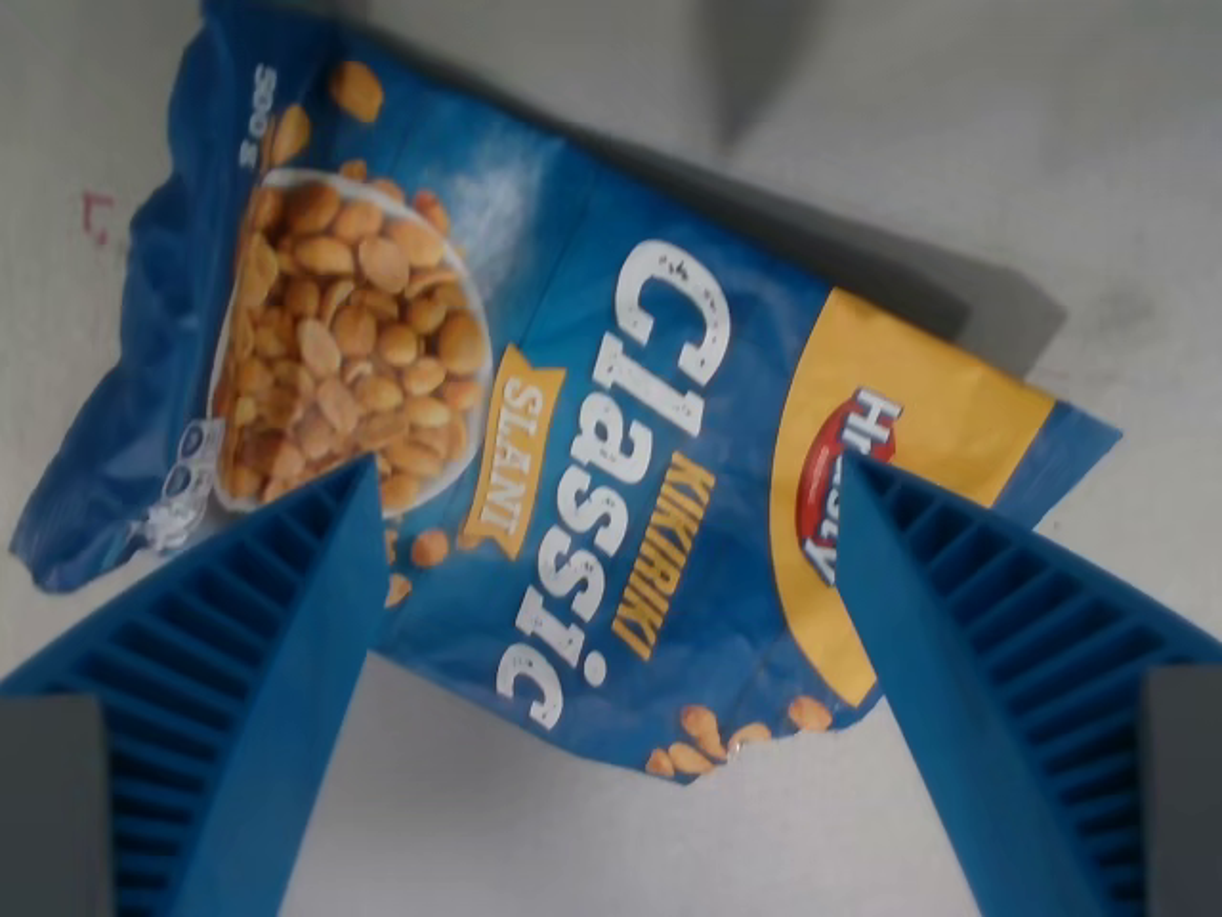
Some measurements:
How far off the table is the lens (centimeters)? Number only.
27.5
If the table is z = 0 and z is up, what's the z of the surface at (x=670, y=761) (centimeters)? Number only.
2.8
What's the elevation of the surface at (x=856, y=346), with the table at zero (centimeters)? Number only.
2.7
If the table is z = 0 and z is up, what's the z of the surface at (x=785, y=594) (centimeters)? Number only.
3.1
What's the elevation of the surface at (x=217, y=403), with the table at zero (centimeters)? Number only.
3.5
